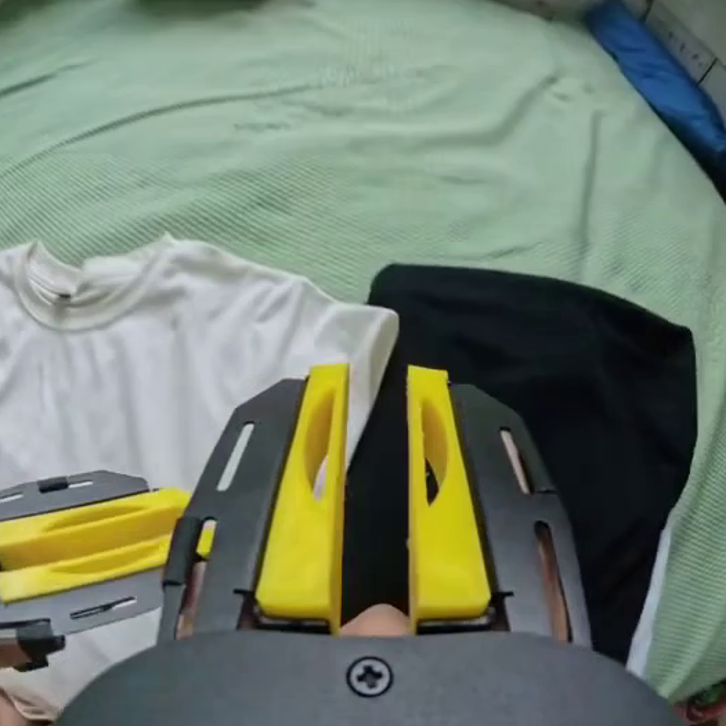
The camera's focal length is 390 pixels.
> Measure the straight-line distance from pixel (x=549, y=166) to pixel (x=647, y=635). Use inches. Roughly is fine. Return JSON.
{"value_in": 26}
> Tell me the distance between the camera and pixel (x=574, y=298). Use inches. Roughly is fine. Return JSON.
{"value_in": 12}
> Who's farther from the camera here, pixel (x=549, y=166) or pixel (x=719, y=393)? Return JSON.
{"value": "pixel (x=549, y=166)"}
> Depth comparison between pixel (x=331, y=72) and pixel (x=566, y=405): which is farther? Return JSON.
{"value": "pixel (x=331, y=72)"}
> Camera distance of pixel (x=421, y=350)? Use inches. Roughly is fine. Return JSON.
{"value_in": 12}
> Is pixel (x=647, y=635) nearer than 20 in to the camera or not? Return JSON.
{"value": true}
